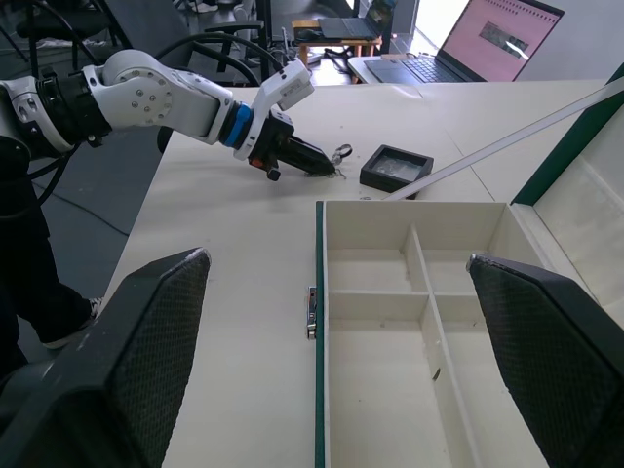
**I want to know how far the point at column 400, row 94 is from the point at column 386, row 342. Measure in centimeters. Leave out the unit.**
48.8

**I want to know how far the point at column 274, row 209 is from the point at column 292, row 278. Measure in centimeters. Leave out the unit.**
10.0

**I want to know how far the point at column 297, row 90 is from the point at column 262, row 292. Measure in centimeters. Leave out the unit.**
21.0

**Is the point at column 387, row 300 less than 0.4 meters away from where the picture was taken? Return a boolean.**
True

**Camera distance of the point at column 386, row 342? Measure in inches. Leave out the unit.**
11.5

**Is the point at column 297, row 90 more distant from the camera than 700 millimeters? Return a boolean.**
False

